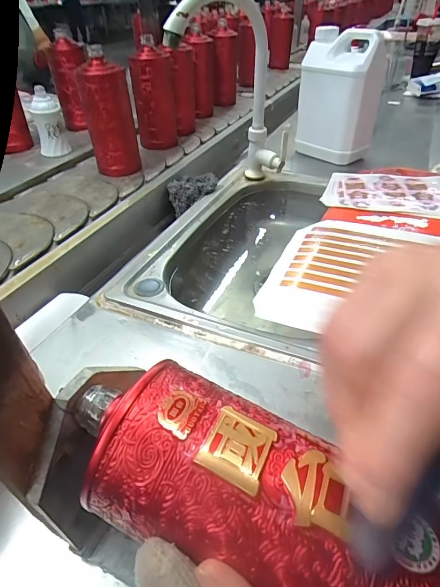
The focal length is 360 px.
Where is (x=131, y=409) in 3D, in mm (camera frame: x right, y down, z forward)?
(-41, 54, 169)

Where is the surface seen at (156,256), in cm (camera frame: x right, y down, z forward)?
(-9.4, -5.5, 53.5)

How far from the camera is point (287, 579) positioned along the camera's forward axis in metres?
0.141

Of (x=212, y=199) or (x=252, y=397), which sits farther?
(x=212, y=199)

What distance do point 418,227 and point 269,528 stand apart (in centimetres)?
53.3

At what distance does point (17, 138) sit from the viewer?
790mm

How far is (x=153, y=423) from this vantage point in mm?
165

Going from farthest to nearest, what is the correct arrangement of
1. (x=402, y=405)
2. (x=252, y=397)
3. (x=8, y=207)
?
(x=8, y=207), (x=252, y=397), (x=402, y=405)

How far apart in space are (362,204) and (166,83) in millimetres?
476

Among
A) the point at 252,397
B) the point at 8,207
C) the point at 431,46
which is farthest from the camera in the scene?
the point at 431,46

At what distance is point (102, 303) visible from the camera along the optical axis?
46.5 centimetres

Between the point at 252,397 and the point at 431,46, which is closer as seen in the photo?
the point at 252,397

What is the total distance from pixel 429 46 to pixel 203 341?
1693 mm

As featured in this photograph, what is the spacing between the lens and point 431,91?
1183 millimetres

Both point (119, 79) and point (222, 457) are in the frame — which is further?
point (119, 79)

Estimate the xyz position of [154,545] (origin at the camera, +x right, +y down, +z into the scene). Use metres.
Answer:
(-0.027, 0.105, 0.152)

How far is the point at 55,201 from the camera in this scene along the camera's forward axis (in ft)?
2.021

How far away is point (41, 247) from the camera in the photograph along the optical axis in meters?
0.511

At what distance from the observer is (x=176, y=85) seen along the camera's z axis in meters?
0.804

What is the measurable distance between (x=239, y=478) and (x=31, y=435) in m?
0.113

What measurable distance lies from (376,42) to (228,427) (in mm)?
780

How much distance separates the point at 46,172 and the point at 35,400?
64.7cm

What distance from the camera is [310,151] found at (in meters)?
0.831
